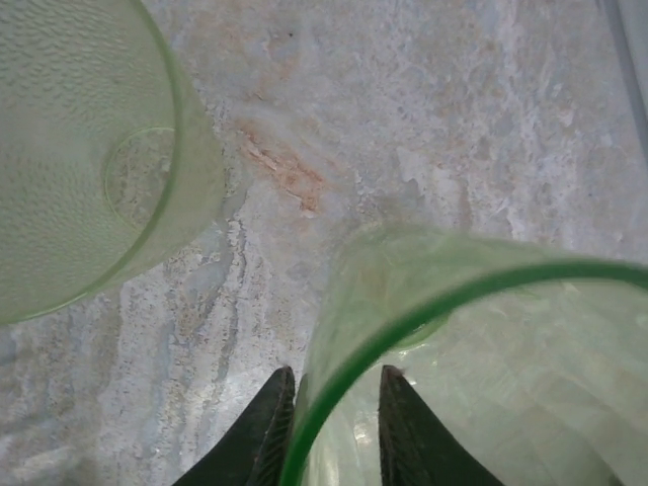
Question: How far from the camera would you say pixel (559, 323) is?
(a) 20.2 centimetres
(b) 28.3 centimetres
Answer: a

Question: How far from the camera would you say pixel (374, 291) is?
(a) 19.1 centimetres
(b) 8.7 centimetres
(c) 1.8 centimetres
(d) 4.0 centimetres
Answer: a

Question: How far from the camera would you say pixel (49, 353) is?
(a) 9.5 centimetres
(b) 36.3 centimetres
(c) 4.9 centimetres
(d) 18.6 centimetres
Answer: d

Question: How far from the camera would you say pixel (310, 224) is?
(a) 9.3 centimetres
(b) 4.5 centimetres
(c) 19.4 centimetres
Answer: c

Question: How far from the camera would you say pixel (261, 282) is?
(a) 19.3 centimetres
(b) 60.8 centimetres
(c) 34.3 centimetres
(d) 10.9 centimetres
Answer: a

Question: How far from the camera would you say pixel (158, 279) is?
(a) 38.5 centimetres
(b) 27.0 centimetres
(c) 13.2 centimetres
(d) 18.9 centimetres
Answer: d

